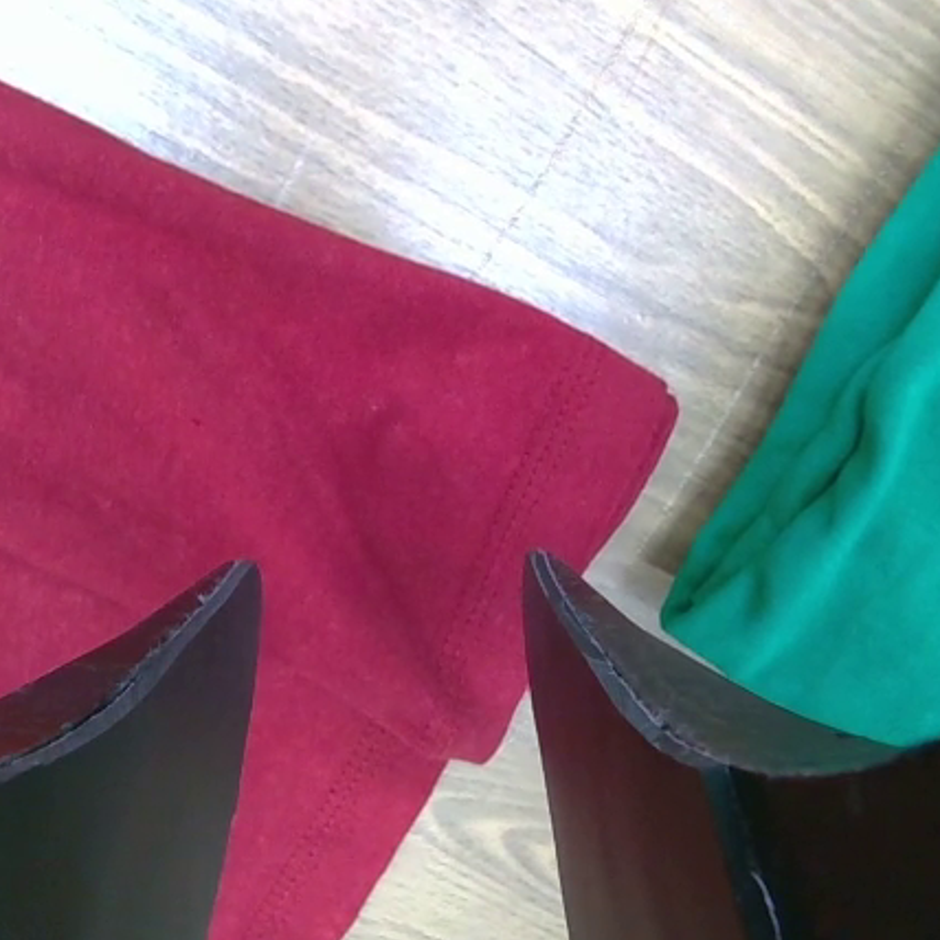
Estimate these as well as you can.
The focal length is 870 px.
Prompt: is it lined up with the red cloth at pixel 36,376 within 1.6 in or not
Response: no

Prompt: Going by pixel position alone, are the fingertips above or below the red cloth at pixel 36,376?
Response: below

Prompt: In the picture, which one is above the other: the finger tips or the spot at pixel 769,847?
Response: the finger tips

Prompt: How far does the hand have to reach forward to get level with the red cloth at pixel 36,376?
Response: 57 mm

